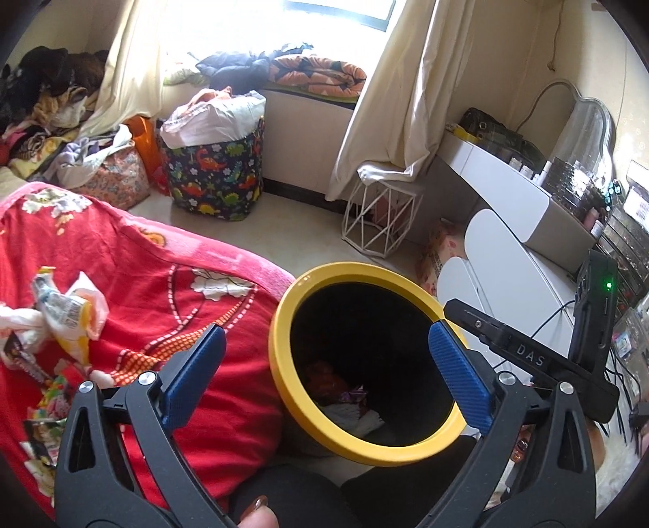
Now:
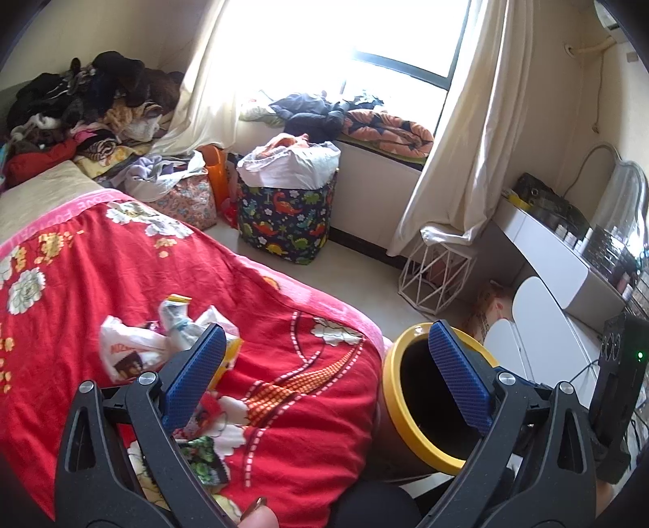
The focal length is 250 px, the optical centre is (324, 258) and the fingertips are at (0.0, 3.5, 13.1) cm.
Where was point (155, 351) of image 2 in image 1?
[33, 330]
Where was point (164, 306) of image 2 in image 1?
[33, 279]
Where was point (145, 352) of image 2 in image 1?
[25, 332]
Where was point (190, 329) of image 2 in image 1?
[52, 299]
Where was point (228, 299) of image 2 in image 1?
[109, 263]
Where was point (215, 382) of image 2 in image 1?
[87, 355]
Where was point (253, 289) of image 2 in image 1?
[130, 247]
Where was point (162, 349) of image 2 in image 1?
[40, 326]
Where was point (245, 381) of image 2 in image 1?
[113, 351]
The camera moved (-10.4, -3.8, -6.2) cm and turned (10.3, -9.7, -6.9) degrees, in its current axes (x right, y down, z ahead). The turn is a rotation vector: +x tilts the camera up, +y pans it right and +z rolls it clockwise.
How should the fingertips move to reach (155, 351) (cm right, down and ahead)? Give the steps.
In image 1: (33, 330)
Lens distortion: too large to triangulate
Estimated depth ≈ 20.2 cm
Right of the camera ≈ -17.4 cm
Down from the camera ≈ 9.7 cm
Offset = (right, down, depth) − fingertips = (-17.4, 9.7, 20.2) − (0.0, 3.5, 13.1) = (-17.4, 6.2, 7.1) cm
Between the fingers? no
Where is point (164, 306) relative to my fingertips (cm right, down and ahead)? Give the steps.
In image 1: (33, 279)
Lens distortion: too large to triangulate
Estimated depth ≈ 22.4 cm
Right of the camera ≈ -17.1 cm
Down from the camera ≈ 5.1 cm
Offset = (right, down, depth) − fingertips = (-17.1, 5.1, 22.4) − (0.0, 3.5, 13.1) = (-17.1, 1.6, 9.3) cm
Between the fingers? no
